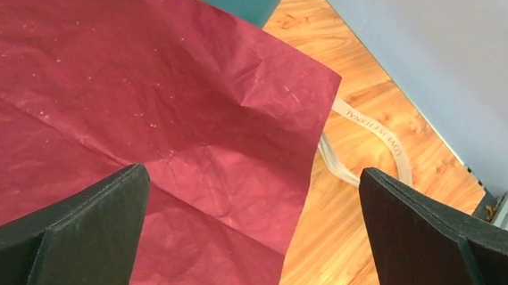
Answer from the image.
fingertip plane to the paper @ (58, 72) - 0.204 meters
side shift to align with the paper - 0.201 meters left
